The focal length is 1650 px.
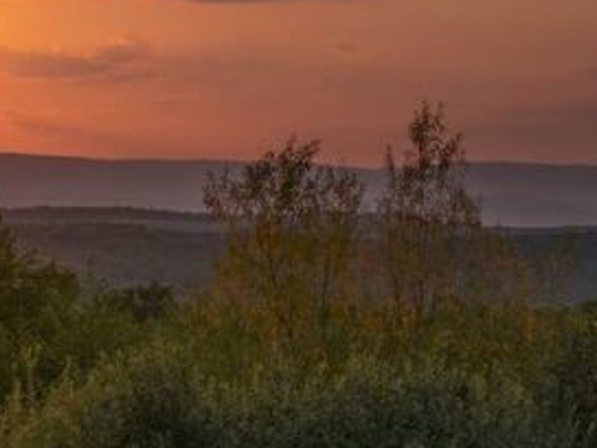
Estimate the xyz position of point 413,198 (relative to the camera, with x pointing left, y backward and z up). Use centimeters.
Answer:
(-146, -2106, 32)

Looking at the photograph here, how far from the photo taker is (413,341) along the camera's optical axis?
19.9 meters

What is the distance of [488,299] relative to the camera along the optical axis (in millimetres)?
20723

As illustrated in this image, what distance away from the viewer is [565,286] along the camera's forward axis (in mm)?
20845

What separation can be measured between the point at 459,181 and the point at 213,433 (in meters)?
9.96

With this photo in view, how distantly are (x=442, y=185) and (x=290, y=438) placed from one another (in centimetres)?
965

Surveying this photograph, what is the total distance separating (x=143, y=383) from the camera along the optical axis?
467 inches

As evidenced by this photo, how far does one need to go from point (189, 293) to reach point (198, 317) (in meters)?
1.45

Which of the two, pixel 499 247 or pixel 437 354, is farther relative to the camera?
pixel 499 247

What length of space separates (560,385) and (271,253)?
698cm

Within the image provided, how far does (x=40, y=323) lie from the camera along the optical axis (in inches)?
1028

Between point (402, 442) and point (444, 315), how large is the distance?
879cm

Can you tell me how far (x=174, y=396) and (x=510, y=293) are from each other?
948 cm

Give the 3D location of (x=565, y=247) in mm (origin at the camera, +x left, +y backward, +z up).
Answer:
(-3301, -20630, -284)

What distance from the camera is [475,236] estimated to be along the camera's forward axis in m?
21.0

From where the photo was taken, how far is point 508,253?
20.9m

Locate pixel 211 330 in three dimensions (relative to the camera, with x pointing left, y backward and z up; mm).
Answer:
(1103, -20893, -1350)

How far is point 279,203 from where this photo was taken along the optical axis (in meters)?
21.2

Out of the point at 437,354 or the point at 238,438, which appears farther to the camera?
the point at 437,354

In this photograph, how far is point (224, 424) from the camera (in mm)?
11934

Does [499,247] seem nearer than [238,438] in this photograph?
No

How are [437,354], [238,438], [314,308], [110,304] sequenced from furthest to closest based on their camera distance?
[110,304], [314,308], [437,354], [238,438]

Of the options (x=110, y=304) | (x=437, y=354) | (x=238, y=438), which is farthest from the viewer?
(x=110, y=304)
